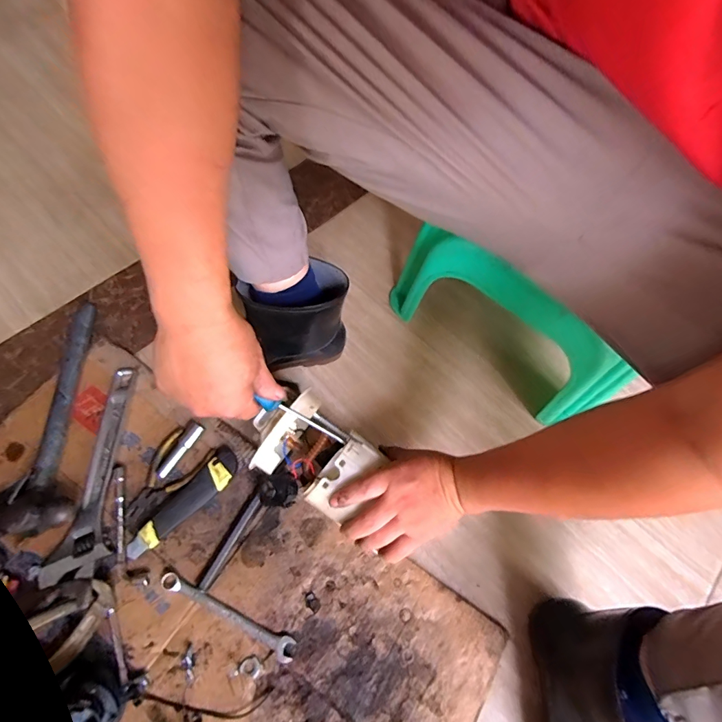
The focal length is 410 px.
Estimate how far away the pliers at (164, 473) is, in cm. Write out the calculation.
Edge pixels: (205, 424), (125, 524)
Real size across the line of sight ≈ 17.1 cm
Size in pixels = √((205 - 125)² + (524 - 424)²) = 128 px
Distance from the camera = focal length × real size / size in pixels = 410 × 17.1 / 128 = 54.8 cm
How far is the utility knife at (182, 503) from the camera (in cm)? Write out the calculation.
Edge pixels: (128, 558), (235, 454)
Real size across the line of sight ≈ 19.1 cm
Size in pixels = √((235 - 128)² + (558 - 454)²) = 149 px
Distance from the camera = focal length × real size / size in pixels = 410 × 19.1 / 149 = 52.6 cm
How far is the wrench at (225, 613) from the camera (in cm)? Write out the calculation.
Edge pixels: (164, 572), (293, 654)
Real size across the line of sight ≈ 17.9 cm
Size in pixels = √((293 - 164)² + (654 - 572)²) = 153 px
Distance from the camera = focal length × real size / size in pixels = 410 × 17.9 / 153 = 48.0 cm
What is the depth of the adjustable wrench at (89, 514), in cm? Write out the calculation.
Edge pixels: (133, 367), (48, 586)
Real size across the line of sight ≈ 31.0 cm
Size in pixels = √((133 - 48)² + (586 - 367)²) = 235 px
Distance from the camera = focal length × real size / size in pixels = 410 × 31.0 / 235 = 54.1 cm
